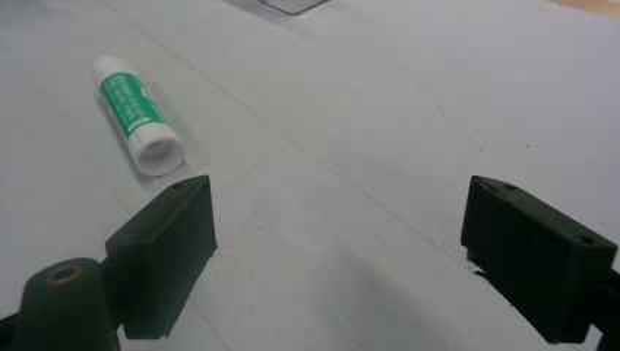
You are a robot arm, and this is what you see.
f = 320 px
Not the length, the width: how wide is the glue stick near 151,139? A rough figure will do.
2 cm
